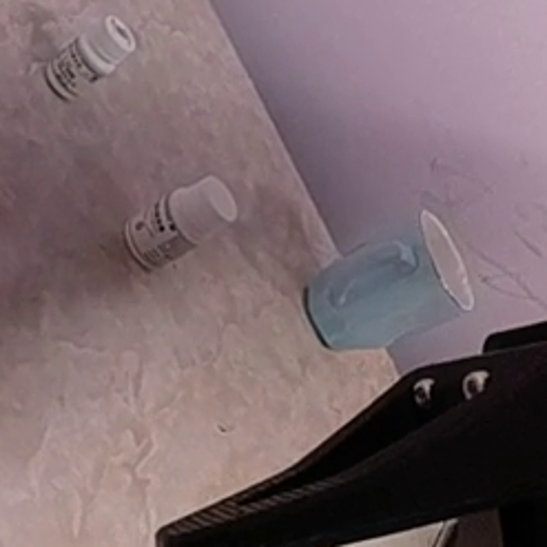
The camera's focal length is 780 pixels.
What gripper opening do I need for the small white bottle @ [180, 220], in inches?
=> roughly 1.3 inches
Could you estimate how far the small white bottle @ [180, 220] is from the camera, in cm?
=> roughly 42.9 centimeters
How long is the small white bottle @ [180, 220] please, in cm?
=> roughly 6.5 centimeters
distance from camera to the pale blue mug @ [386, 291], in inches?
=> roughly 21.6 inches
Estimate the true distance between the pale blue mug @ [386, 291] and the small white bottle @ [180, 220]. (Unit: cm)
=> roughly 19.2 centimeters
